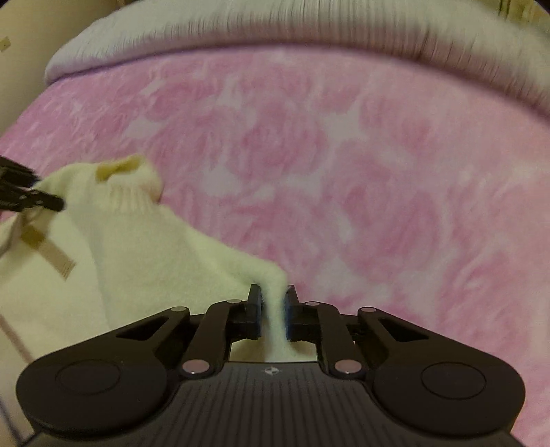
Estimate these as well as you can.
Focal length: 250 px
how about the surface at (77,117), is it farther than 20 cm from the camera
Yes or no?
yes
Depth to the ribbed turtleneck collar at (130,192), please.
22.5 cm from the camera.
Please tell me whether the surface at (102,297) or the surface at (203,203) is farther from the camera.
Probably the surface at (203,203).
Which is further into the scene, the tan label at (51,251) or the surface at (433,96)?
The surface at (433,96), it's more distant.
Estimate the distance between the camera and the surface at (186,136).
30.4 cm or so.
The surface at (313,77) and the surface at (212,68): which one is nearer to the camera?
The surface at (313,77) is closer to the camera.
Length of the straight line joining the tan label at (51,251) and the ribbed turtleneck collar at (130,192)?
It's about 12.2 cm.
